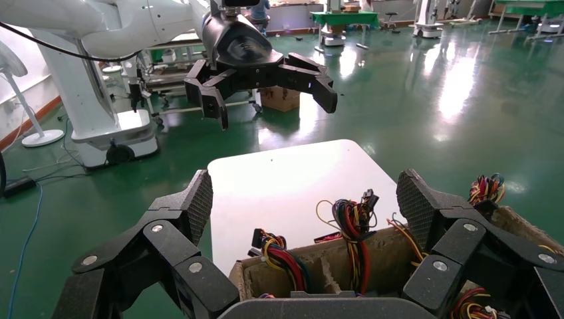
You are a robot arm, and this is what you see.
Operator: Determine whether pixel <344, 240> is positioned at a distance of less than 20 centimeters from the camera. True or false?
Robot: False
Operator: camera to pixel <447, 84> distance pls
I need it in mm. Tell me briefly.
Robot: From where the picture was taken, pixel <447, 84> is about 3267 millimeters away.
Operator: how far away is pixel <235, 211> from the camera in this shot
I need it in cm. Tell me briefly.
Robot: The range from the camera to pixel <235, 211> is 83.7 centimeters.
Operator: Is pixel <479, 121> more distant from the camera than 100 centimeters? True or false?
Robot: True
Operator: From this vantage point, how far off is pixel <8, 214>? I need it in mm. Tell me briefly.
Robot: Pixel <8, 214> has a depth from the camera of 1642 millimeters.
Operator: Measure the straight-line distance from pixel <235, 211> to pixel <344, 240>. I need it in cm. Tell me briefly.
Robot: A string stretched from pixel <235, 211> to pixel <344, 240> would measure 49.2 centimeters.
